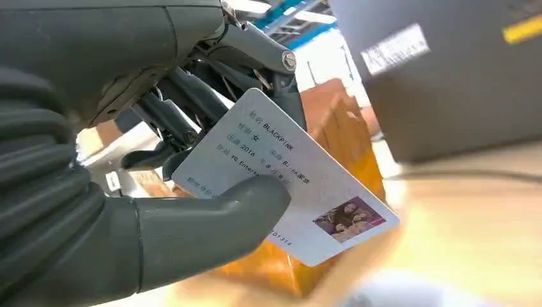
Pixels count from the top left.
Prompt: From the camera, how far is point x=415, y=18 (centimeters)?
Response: 29.4

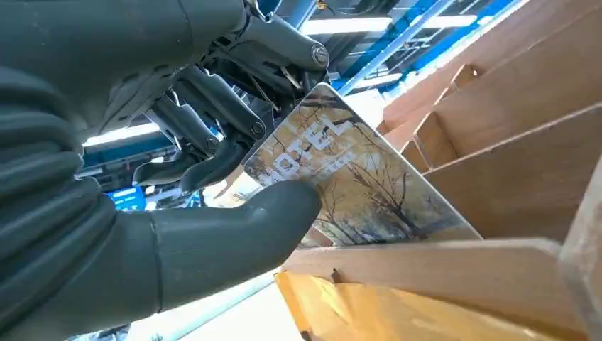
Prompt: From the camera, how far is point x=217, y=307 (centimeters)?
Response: 41.4

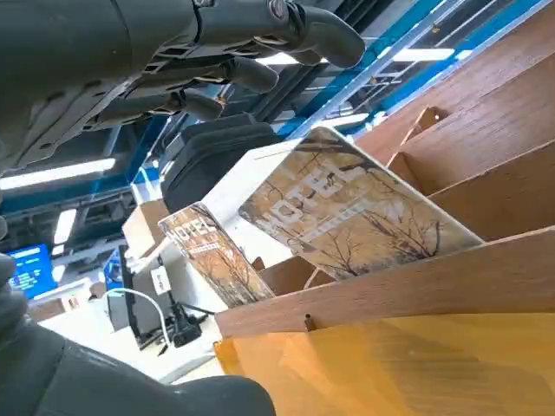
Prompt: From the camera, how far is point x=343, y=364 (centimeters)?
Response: 13.6

